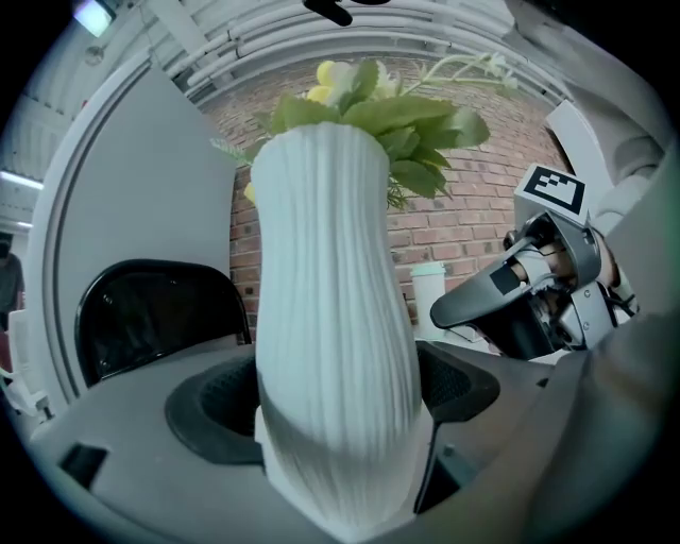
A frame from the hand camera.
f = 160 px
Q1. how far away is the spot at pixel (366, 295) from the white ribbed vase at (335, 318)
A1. 1.6 cm

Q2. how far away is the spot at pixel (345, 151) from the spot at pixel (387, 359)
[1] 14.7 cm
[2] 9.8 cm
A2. [2]

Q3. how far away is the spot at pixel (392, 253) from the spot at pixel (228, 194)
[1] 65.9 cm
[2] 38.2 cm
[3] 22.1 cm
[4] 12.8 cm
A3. [1]

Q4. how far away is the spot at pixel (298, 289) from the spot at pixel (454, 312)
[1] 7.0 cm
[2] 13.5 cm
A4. [2]

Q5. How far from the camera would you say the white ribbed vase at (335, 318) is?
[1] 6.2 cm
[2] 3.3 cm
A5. [1]

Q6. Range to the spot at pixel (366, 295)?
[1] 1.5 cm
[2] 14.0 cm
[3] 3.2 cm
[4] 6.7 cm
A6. [4]

